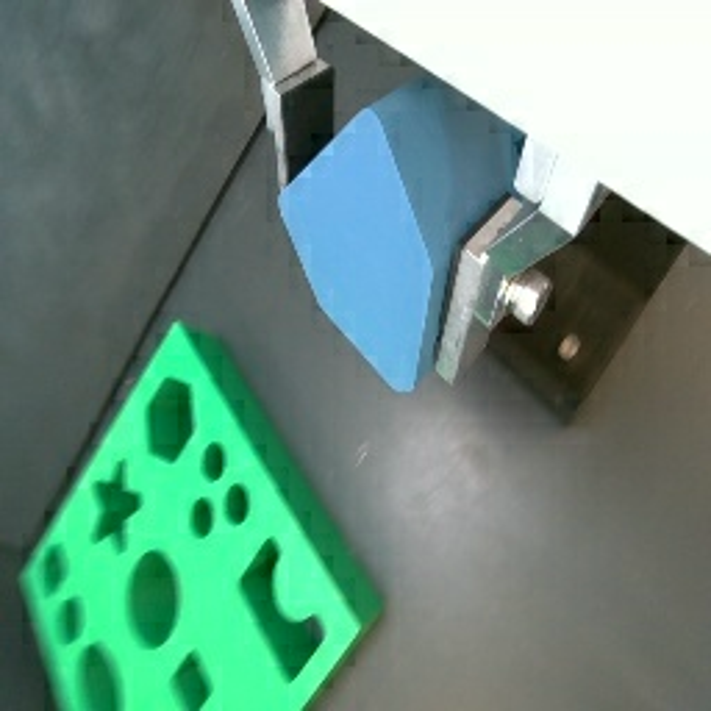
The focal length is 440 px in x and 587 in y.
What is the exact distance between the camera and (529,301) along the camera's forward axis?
0.341 feet

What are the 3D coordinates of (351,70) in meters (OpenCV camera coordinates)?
(0.004, -0.191, 0.383)

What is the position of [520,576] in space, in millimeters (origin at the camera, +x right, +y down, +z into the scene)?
(112, 105, 278)

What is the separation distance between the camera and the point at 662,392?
26.2cm

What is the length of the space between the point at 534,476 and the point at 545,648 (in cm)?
7.9

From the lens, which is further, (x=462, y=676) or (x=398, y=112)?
(x=462, y=676)

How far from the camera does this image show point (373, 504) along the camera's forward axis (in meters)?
0.322

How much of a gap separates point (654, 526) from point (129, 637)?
0.367 metres

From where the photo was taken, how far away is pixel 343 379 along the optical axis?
1.135 ft

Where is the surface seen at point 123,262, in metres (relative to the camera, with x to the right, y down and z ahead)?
(-0.211, -0.068, 0.408)

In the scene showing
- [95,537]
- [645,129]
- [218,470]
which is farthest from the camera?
[95,537]

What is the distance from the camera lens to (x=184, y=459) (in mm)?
333

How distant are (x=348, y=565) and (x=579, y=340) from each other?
192 millimetres

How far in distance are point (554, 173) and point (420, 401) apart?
231 mm

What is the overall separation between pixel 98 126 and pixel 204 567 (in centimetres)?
29.4

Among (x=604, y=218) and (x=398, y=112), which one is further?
(x=604, y=218)

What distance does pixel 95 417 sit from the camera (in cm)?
44.2

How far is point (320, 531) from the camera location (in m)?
0.308

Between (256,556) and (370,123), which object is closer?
(370,123)

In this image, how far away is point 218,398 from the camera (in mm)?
329

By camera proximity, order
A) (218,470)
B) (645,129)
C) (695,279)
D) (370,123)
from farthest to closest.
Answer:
1. (218,470)
2. (695,279)
3. (370,123)
4. (645,129)

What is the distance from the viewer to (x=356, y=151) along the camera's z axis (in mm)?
111

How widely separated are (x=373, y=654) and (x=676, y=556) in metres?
0.194
